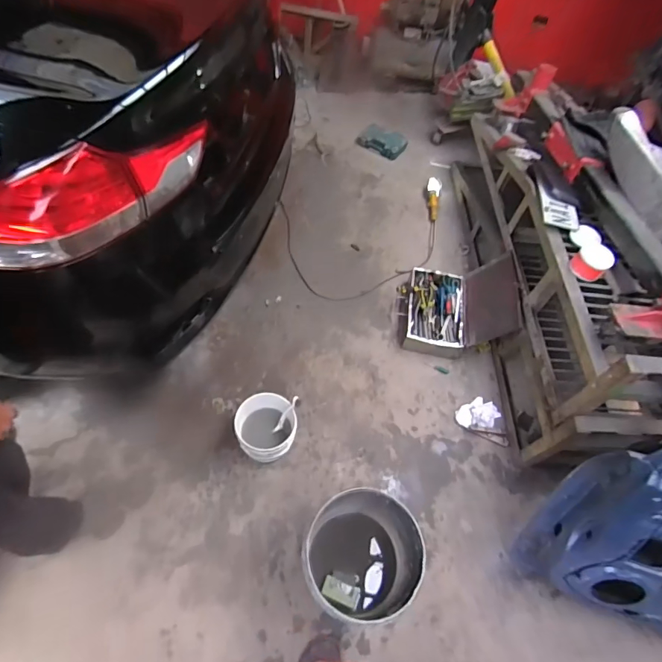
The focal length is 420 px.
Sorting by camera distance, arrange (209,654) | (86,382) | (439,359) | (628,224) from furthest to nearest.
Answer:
(439,359) → (86,382) → (628,224) → (209,654)

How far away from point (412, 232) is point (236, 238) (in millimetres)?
1009

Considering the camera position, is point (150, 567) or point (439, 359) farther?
point (439, 359)

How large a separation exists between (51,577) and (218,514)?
465mm

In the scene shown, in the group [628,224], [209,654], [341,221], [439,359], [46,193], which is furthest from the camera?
[341,221]

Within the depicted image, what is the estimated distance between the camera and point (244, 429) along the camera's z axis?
55.30 inches

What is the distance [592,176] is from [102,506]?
1.928 metres

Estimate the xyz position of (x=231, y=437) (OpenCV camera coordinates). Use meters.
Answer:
(-0.352, 0.376, 1.498)

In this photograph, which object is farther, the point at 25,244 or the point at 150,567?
the point at 150,567

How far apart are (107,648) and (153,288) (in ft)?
3.175

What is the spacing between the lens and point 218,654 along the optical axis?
1.161 metres

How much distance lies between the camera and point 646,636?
123.4cm

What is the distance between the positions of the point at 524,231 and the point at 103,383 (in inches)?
66.15

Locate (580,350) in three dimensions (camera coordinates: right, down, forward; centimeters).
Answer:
(73.0, 5.8, 123.8)

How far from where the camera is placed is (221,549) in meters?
1.304

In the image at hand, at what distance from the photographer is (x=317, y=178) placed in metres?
2.192

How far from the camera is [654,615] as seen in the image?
47.50 inches

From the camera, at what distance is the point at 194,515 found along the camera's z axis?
1.341 metres

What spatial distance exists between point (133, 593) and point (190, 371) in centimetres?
69.8

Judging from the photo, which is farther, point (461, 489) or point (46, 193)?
point (461, 489)

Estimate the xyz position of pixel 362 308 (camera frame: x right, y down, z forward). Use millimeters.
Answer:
(135, -97, 1798)

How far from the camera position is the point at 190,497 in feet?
4.487

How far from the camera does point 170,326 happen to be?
120.7cm
